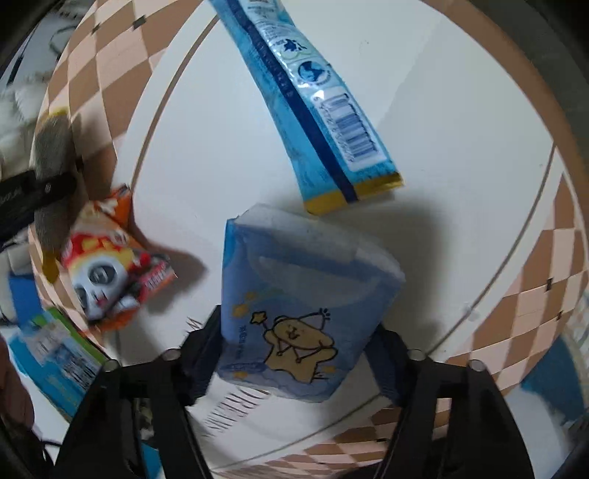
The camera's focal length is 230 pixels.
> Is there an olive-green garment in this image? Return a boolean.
False
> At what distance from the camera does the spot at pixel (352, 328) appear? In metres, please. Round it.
Approximately 0.08 meters
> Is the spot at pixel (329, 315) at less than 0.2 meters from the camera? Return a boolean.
True
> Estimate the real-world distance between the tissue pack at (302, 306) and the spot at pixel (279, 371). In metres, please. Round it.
Approximately 0.04 meters
